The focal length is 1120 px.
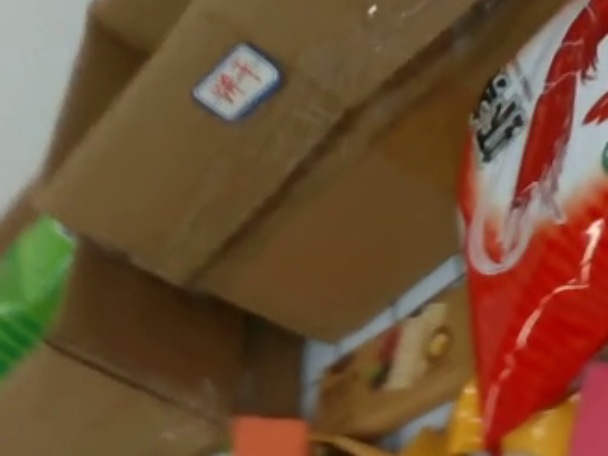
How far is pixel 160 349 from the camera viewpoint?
1.849 ft

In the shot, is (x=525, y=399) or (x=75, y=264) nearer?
(x=525, y=399)

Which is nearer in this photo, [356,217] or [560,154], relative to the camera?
[560,154]

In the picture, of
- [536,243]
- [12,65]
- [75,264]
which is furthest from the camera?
[12,65]

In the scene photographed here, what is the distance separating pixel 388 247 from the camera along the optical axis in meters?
0.531

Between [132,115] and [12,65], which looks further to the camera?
[12,65]

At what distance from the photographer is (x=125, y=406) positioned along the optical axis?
0.542 metres

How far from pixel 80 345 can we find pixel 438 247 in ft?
0.572

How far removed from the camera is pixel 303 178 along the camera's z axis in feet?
1.625

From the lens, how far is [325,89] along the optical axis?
455 millimetres

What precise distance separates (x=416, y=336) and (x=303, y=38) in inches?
6.16

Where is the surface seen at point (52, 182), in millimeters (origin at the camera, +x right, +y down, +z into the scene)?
(-109, -20, 490)

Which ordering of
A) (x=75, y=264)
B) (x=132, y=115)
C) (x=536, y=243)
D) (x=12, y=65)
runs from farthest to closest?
(x=12, y=65), (x=75, y=264), (x=132, y=115), (x=536, y=243)

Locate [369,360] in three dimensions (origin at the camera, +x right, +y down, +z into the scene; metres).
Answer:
(0.031, 0.063, 0.537)

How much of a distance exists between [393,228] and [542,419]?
0.142 m

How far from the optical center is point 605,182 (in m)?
0.369

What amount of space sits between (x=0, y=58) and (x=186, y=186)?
9.92 inches

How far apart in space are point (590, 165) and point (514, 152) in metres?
0.047

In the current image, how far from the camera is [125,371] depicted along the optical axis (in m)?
0.539

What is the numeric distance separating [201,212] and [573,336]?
190 millimetres

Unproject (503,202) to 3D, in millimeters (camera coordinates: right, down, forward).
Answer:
(73, -9, 412)

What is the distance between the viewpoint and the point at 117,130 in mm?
469

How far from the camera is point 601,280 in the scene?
0.373 metres
